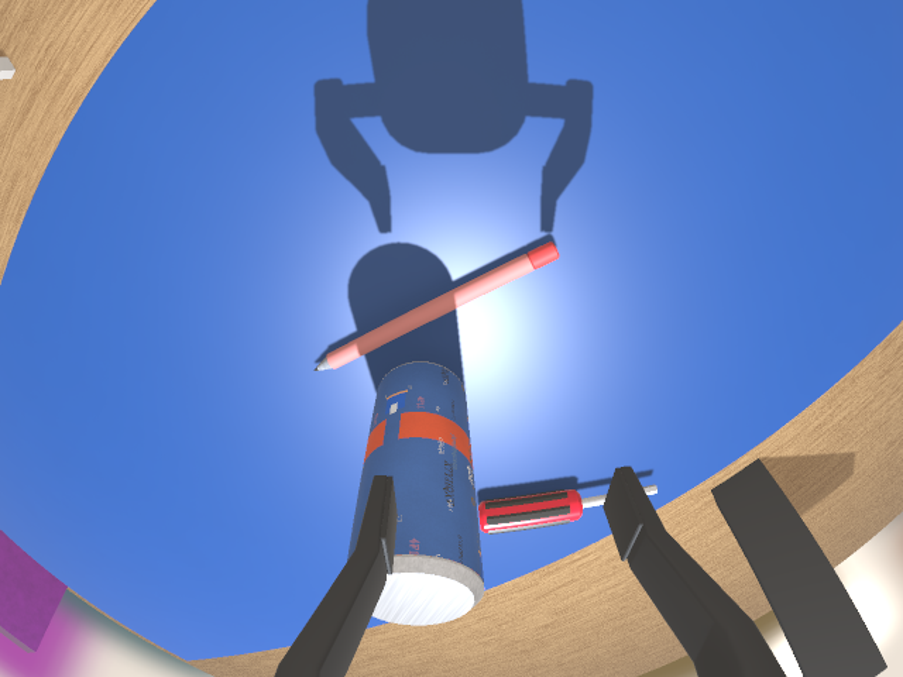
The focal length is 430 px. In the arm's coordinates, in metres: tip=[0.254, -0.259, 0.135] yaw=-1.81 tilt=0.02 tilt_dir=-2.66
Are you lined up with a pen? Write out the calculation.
Pen: pixel (440, 305)
Going straight down, the gripper lands at: (476, 326)
Error right in the image ≈ -0.020 m
Error up in the image ≈ 0.017 m
Image right, in the arm's axes = (cos(yaw), sin(yaw)) = (cos(-1.81), sin(-1.81)) = (-0.237, -0.972)
Image up, in the arm's axes = (-sin(yaw), cos(yaw)) = (0.972, -0.237)
Move = error right * image right + error up * image up = -0.020 * (-0.237, -0.972) + 0.017 * (0.972, -0.237) = (0.021, 0.015) m
Goal = tip + move = (0.254, -0.259) + (0.021, 0.015) = (0.275, -0.244) m
Distance to move = sqrt(0.021^2 + 0.015^2) = 0.026 m
Lined up (within 0.02 m)? 0.026 >= 0.02, so no
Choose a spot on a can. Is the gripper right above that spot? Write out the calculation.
Can: pixel (426, 495)
Going straight down, the gripper lands at: (476, 326)
Error right in the image ≈ -0.026 m
Error up in the image ≈ -0.020 m
Image right, in the arm's axes = (cos(yaw), sin(yaw)) = (cos(-1.81), sin(-1.81)) = (-0.237, -0.972)
Image up, in the arm's axes = (-sin(yaw), cos(yaw)) = (0.972, -0.237)
Move = error right * image right + error up * image up = -0.026 * (-0.237, -0.972) + (-0.020) * (0.972, -0.237) = (-0.013, 0.030) m
Goal = tip + move = (0.254, -0.259) + (-0.013, 0.030) = (0.241, -0.229) m
Distance to move = sqrt((-0.013)^2 + 0.030^2) = 0.033 m
Lined up (within 0.02 m)? 0.033 >= 0.02, so no
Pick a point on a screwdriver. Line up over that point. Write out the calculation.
Screwdriver: pixel (536, 509)
Going straight down, the gripper lands at: (476, 326)
Error right in the image ≈ 0.047 m
Error up in the image ≈ -0.134 m
Image right, in the arm's axes = (cos(yaw), sin(yaw)) = (cos(-1.81), sin(-1.81)) = (-0.237, -0.972)
Image up, in the arm's axes = (-sin(yaw), cos(yaw)) = (0.972, -0.237)
Move = error right * image right + error up * image up = 0.047 * (-0.237, -0.972) + (-0.134) * (0.972, -0.237) = (-0.141, -0.014) m
Goal = tip + move = (0.254, -0.259) + (-0.141, -0.014) = (0.113, -0.273) m
Distance to move = sqrt((-0.141)^2 + (-0.014)^2) = 0.142 m
Lined up already (within 0.02 m)? 0.142 >= 0.02, so no
